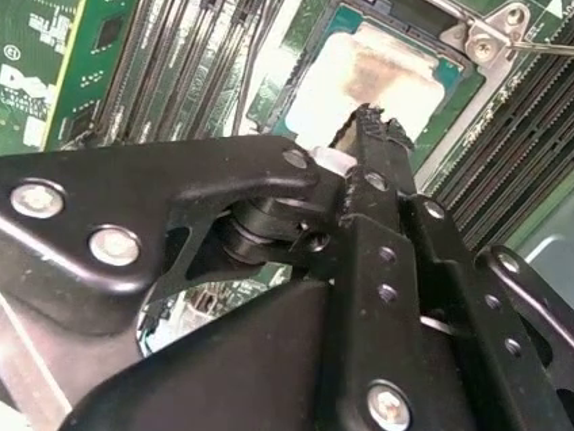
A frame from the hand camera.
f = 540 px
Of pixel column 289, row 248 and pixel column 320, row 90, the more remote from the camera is pixel column 320, row 90.
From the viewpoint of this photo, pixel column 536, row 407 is 2.9 in away.
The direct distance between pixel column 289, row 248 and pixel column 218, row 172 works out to 1.0 in.
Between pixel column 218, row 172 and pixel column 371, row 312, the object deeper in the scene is pixel column 218, row 172.
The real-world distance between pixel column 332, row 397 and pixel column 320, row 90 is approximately 4.9 in.
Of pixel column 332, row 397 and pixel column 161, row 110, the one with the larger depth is pixel column 161, row 110.
